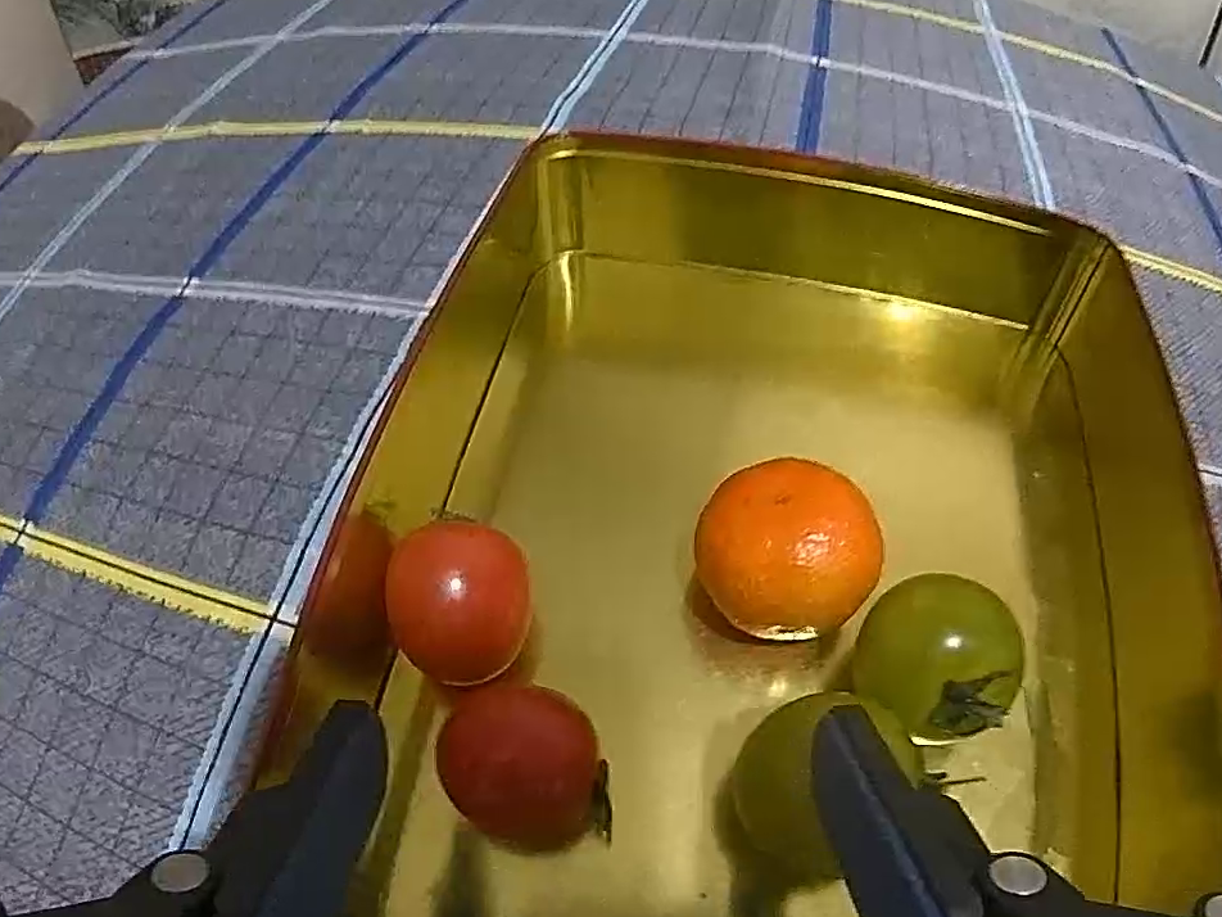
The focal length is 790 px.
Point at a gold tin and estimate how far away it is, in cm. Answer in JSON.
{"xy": [1158, 538], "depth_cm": 15.3}
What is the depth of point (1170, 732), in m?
0.132
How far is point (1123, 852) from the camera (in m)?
0.138
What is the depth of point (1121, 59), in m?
0.371
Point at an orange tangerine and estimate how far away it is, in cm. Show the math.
Location: (791, 545)
Endpoints: (693, 550), (883, 550)
Span in pixels = 883 - 693 = 190 px
True span ≈ 4.0 cm
Depth = focal length * true span / span in pixels = 790 * 4.0 / 190 = 16.6 cm
